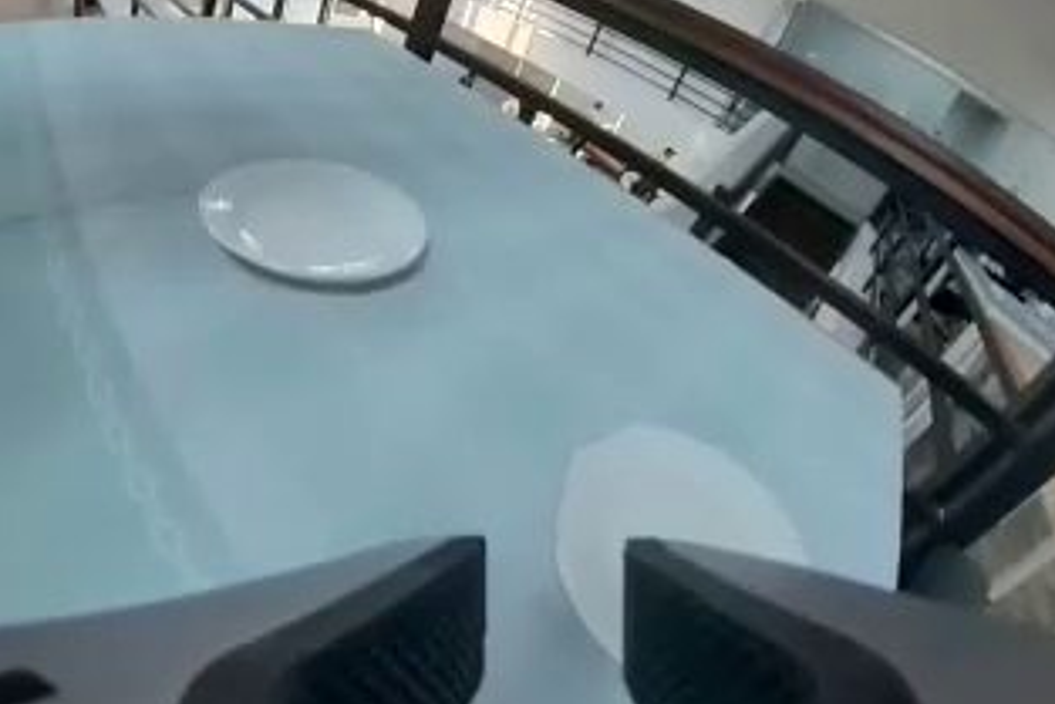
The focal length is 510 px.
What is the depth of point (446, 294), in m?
0.348
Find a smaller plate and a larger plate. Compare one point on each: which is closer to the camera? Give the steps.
Smaller plate: pixel (675, 520), depth: about 26.2 cm
Larger plate: pixel (315, 220), depth: about 34.6 cm
Compare the depths: 26.2 < 34.6
Closer: smaller plate
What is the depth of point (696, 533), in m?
0.259
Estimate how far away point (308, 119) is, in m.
0.481
